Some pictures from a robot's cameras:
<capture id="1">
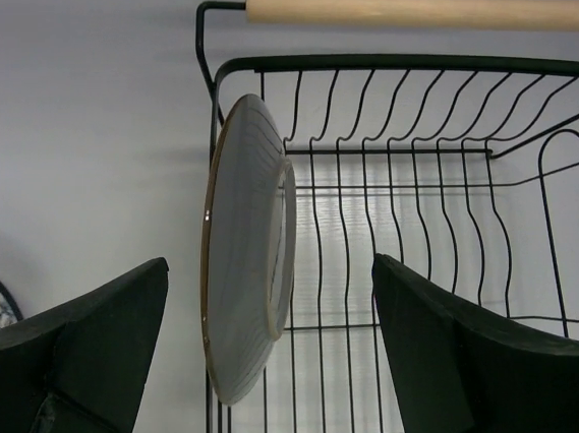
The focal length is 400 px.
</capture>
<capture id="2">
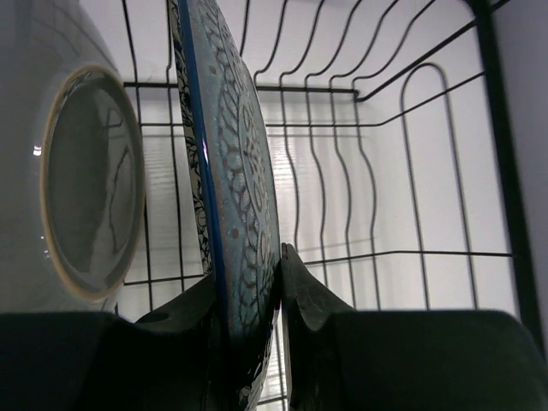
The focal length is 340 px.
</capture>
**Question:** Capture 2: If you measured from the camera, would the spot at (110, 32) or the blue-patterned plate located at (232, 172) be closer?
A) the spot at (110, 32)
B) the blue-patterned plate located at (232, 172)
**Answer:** B)

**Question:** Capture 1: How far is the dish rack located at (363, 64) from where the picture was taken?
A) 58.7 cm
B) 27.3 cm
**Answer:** B)

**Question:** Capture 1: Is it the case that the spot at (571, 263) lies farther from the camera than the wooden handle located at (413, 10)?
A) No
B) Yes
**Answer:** B)

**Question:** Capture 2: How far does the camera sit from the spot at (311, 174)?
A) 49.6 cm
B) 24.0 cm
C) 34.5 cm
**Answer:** C)

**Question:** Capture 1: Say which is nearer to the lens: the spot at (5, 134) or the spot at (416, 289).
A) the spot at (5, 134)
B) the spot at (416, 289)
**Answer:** B)

